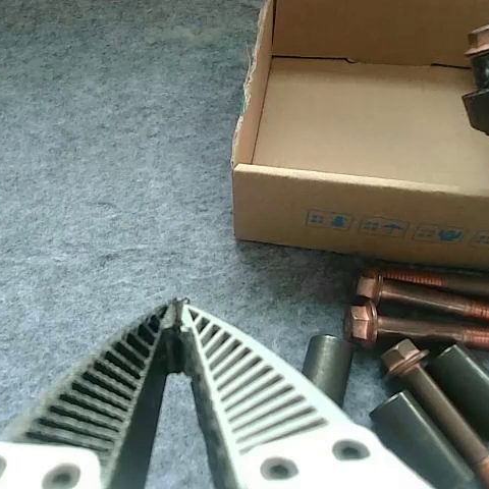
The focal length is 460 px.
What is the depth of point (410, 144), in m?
0.254
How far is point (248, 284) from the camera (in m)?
0.215
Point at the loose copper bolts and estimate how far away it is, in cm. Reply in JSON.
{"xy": [447, 295], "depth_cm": 19.7}
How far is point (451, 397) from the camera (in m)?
0.173
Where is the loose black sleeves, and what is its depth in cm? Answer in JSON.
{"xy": [329, 366], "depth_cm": 17.6}
